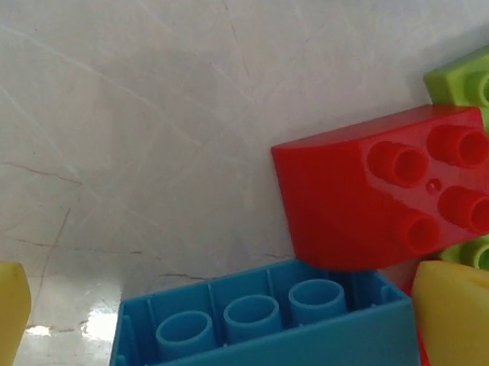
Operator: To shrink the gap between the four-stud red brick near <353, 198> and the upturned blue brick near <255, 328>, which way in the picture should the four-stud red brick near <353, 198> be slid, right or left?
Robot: Left
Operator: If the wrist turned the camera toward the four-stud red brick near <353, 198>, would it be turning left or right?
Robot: Right
